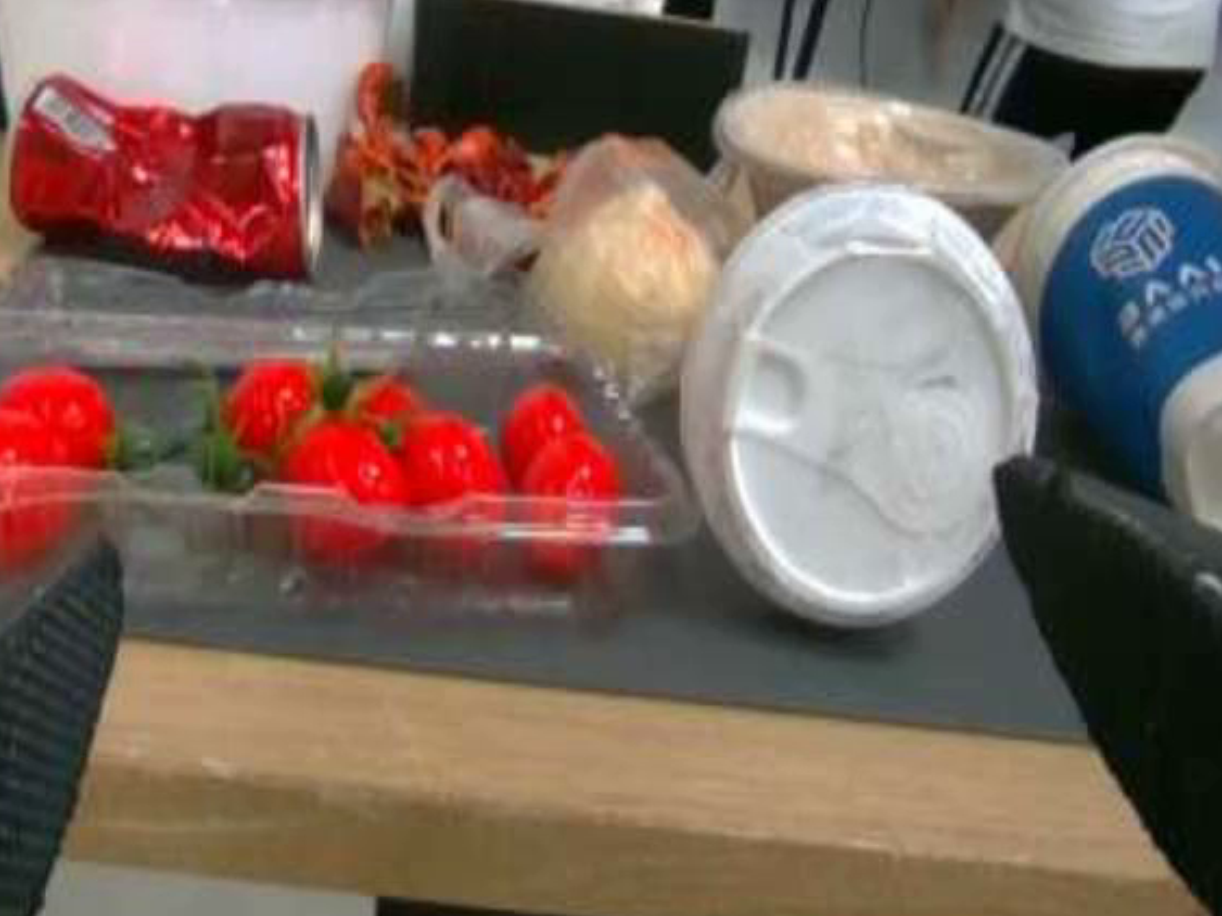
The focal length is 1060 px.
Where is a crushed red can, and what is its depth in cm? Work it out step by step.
Pixel: (183, 192)
Edge pixels: (155, 266), (177, 109)
Size in the image = sqrt((177 - 155)^2 + (266 - 109)^2) = 159 px
Real size ≈ 6.6 cm
Distance = focal length * real size / size in the image = 1060 * 6.6 / 159 = 44.0 cm
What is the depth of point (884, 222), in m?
0.25
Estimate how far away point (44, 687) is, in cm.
9.6
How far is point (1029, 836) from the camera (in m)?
0.22
